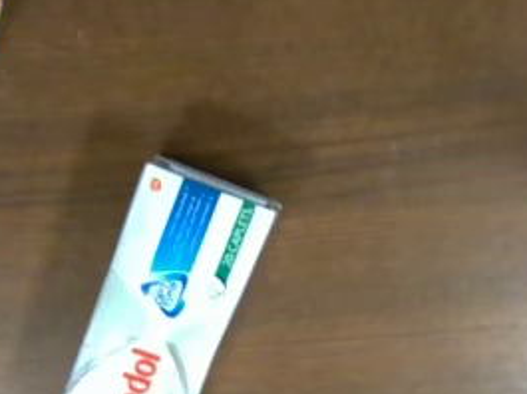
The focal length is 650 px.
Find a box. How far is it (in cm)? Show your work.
Position in the image: (164, 325)
Opposite edges: (97, 299), (219, 343)
Size in pixels = sqrt((219 - 97)^2 + (343 - 299)^2) = 130 px
Actual size: about 4.8 cm
Distance = focal length * actual size / size in pixels = 650 * 4.8 / 130 = 24.0 cm
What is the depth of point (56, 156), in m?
0.254
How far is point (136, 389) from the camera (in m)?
0.246
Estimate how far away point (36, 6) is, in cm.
24.2
